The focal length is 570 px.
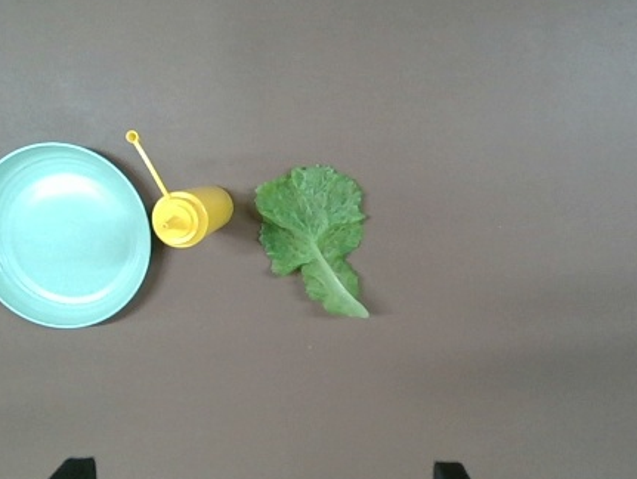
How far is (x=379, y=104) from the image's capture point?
60.3cm

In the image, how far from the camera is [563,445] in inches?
25.35

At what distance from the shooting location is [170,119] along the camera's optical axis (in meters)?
0.609

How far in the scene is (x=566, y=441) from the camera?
2.110 feet

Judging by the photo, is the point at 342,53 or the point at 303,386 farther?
the point at 303,386

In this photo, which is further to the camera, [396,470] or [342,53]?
[396,470]

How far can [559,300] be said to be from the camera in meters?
0.624

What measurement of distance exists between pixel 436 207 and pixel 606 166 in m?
0.181

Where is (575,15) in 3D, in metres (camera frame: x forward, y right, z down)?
(0.588, 0.259, -0.225)

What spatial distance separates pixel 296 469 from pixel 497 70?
492 millimetres

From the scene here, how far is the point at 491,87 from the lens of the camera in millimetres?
598

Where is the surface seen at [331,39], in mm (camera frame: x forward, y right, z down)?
(596, 13, -205)

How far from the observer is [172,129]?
2.002 feet

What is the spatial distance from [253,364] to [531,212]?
0.346 metres

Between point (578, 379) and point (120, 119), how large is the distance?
1.892 feet

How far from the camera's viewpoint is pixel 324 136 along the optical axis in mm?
609

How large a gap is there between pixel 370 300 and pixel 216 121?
253mm

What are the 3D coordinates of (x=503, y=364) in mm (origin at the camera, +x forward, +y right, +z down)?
(634, 206, 139)

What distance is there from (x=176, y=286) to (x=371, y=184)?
241 millimetres

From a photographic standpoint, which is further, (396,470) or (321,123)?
(396,470)

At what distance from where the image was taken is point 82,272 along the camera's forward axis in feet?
2.049
